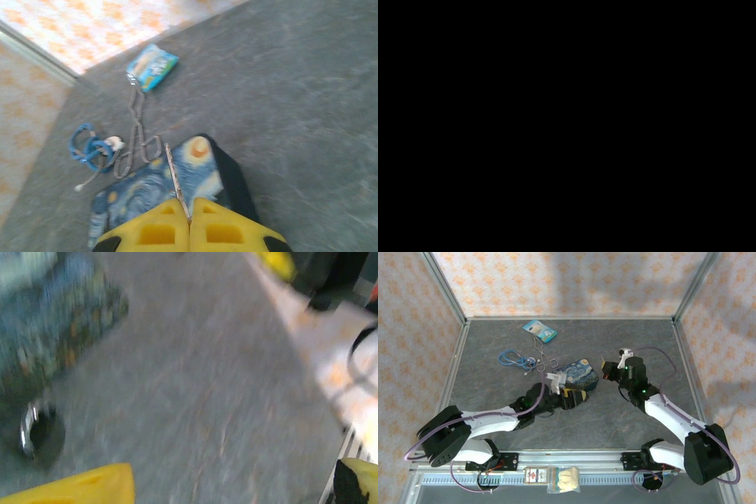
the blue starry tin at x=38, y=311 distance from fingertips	13.1cm
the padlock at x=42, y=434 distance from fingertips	16.7cm
